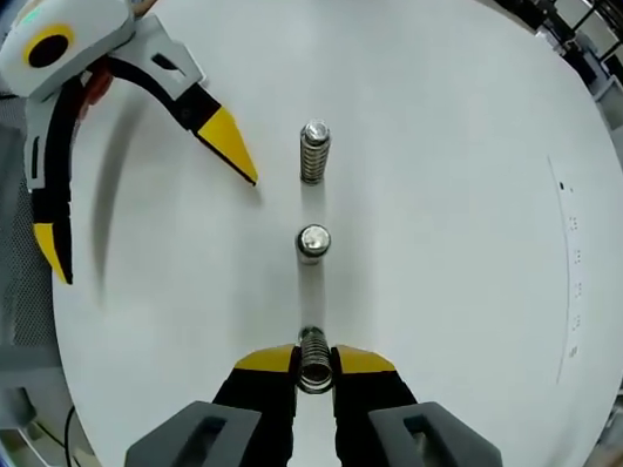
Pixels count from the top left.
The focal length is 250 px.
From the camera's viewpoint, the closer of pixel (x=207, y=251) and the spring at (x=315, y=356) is the spring at (x=315, y=356).
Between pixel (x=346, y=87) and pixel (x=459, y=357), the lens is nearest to pixel (x=459, y=357).
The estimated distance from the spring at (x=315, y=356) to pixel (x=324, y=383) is 1.5 centimeters.
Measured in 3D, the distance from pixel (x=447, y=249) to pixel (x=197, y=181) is 19.0 centimeters.
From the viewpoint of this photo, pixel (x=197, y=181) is 16.5 centimeters away.
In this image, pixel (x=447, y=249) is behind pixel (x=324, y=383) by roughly 7.5 centimeters.
